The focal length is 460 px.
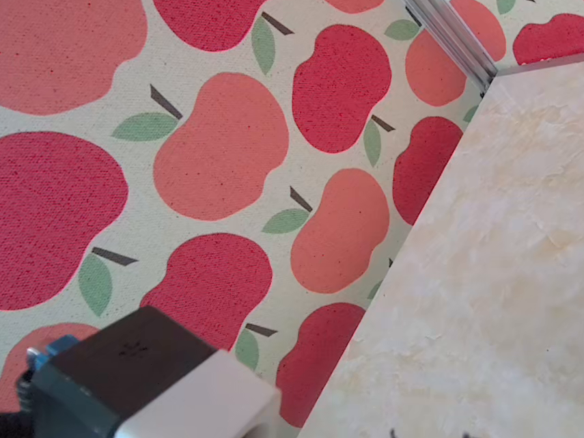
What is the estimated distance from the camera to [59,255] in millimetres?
610

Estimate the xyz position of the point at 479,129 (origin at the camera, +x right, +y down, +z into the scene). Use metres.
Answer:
(0.291, -0.131, 0.660)

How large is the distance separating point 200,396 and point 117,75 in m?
0.548

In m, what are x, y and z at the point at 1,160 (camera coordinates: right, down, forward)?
(-0.280, -0.058, 0.582)

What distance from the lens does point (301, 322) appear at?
2.326 feet

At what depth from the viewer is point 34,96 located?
583 mm

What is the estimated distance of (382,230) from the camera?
736 millimetres

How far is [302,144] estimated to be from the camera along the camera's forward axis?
68.1 centimetres

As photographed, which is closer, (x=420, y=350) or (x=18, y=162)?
(x=420, y=350)

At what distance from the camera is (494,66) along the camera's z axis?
0.732m

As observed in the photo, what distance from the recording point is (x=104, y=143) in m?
0.608

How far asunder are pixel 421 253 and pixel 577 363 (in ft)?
0.962

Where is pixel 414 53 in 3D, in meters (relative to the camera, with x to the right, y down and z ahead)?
(0.204, -0.257, 0.727)

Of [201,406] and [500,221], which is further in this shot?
[500,221]

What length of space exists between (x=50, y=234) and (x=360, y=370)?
1.256 feet

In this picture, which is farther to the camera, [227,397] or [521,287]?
[521,287]

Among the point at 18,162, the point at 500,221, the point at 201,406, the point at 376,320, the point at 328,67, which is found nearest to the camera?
the point at 201,406

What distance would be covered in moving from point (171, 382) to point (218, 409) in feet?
0.043

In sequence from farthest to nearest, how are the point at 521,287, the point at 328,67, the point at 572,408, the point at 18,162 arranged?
the point at 328,67 → the point at 18,162 → the point at 521,287 → the point at 572,408

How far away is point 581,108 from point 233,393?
1.809 feet

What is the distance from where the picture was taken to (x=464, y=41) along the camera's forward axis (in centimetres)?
72.1

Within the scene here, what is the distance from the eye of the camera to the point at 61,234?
0.608 metres

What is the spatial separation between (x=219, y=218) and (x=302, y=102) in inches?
7.40
